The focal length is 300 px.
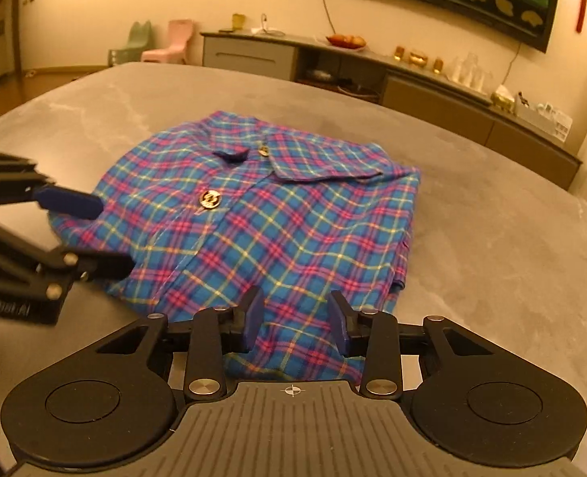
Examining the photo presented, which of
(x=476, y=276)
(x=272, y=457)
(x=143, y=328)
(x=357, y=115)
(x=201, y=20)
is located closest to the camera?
(x=272, y=457)

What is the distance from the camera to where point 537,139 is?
3.712 feet

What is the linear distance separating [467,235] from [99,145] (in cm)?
49.2

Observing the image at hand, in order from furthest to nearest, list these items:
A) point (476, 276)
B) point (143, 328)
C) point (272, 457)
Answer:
point (476, 276), point (143, 328), point (272, 457)

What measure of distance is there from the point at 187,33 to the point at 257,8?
0.615 meters

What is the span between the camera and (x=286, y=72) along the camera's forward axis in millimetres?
1501

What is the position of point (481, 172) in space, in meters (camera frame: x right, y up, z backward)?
(0.322, 0.114, -0.433)

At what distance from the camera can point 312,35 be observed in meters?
1.625

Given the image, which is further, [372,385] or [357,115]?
[357,115]

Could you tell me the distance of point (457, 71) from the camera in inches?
52.73

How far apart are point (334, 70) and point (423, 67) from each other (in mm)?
545

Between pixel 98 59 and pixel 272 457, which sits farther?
pixel 98 59

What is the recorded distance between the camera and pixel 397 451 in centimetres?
4.1

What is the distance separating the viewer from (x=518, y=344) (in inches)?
7.93

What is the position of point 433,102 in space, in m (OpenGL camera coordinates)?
(0.718, 0.700, -1.312)

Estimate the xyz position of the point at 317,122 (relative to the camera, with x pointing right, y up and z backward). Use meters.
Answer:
(0.038, 0.185, -0.454)

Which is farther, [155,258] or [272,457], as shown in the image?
[155,258]

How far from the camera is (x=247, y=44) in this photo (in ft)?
4.793

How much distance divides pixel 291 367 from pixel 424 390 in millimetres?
98

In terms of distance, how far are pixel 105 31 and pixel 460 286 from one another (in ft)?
11.164

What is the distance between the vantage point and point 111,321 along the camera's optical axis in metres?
0.178

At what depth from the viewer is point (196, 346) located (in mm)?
74

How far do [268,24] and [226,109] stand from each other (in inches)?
67.90
